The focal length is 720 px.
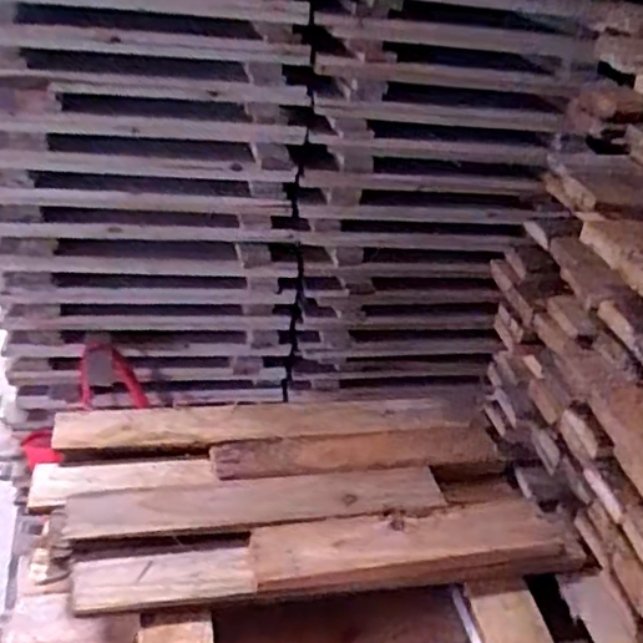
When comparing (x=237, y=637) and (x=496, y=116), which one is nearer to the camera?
(x=237, y=637)

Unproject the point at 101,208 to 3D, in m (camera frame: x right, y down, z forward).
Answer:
(-0.353, -0.181, 1.146)

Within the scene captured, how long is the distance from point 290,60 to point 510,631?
2.676ft

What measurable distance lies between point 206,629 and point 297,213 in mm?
715

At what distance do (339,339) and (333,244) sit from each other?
8.12 inches

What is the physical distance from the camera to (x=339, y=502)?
0.728 m

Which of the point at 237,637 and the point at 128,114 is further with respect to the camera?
the point at 128,114

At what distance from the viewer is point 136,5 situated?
1059 millimetres

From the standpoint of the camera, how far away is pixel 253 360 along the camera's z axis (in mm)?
1349

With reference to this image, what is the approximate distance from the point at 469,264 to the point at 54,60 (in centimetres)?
75.4

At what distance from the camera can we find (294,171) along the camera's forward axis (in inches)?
44.94

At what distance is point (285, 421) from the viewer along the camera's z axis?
825 mm

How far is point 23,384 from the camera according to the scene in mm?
1298

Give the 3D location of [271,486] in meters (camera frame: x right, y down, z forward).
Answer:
(-0.052, 0.170, 0.738)

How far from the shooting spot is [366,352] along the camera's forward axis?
53.95 inches

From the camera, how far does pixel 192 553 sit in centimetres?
67.2

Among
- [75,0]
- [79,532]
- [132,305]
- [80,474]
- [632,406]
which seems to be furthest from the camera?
[132,305]

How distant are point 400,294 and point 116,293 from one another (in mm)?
499

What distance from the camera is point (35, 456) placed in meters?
1.322

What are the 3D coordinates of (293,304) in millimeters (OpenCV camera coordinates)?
(-51, -31, 1299)

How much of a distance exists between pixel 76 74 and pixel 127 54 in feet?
0.267

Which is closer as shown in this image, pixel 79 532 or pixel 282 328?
pixel 79 532

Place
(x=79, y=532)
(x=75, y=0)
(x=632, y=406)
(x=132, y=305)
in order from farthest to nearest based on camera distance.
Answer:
(x=132, y=305) > (x=75, y=0) > (x=79, y=532) > (x=632, y=406)
